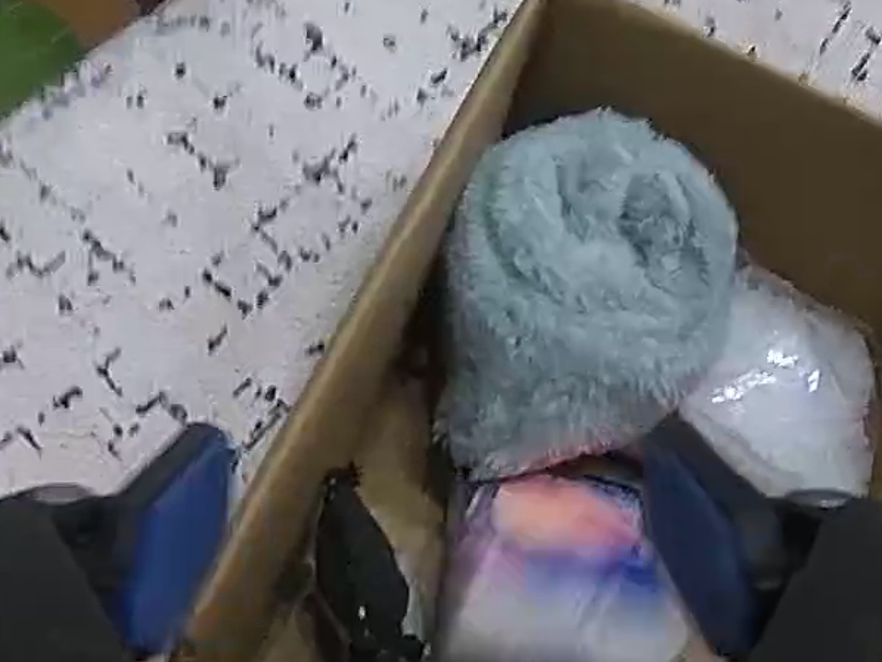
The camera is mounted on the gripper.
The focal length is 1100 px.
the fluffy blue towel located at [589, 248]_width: 7.1 cm
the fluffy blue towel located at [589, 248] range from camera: 26.3 cm
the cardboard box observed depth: 29.6 cm
